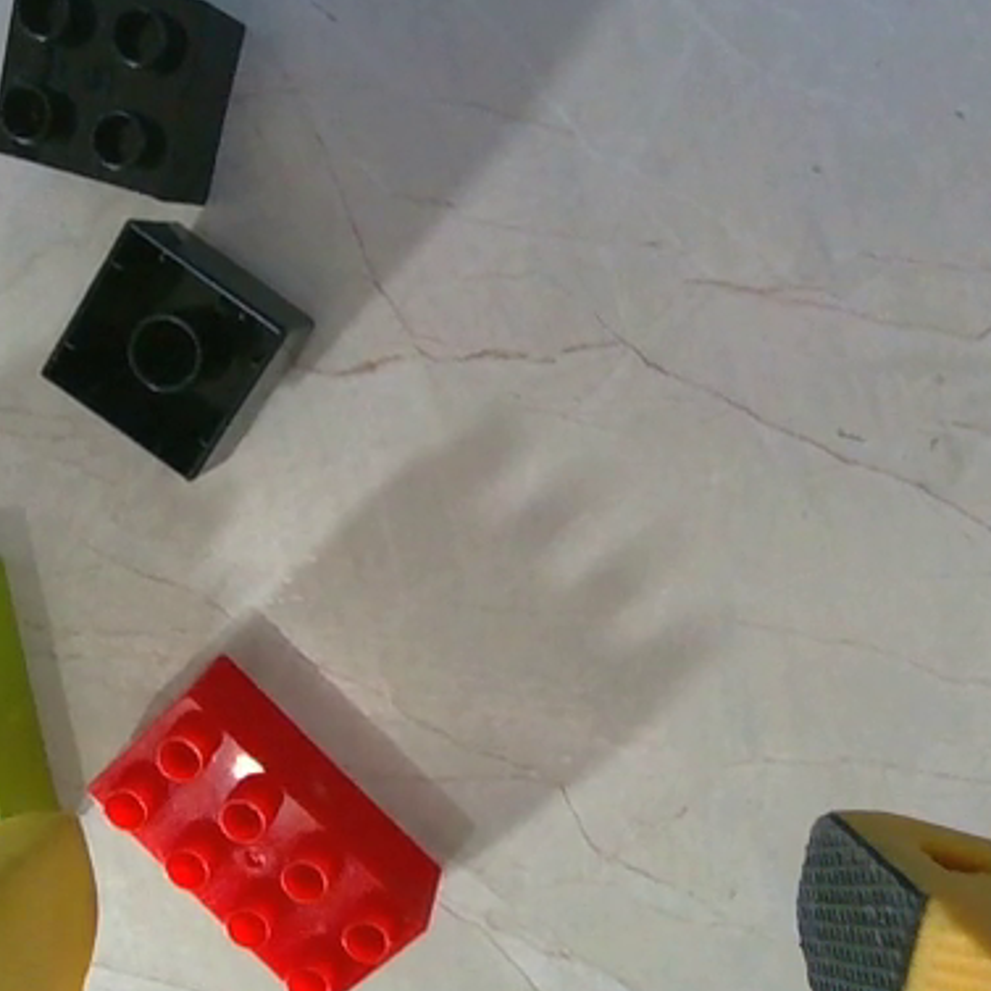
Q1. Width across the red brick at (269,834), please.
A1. About 35 millimeters across.

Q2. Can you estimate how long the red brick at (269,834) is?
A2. It's about 61 millimeters long.

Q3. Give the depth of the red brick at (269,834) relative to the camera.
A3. It's 193 millimeters away.

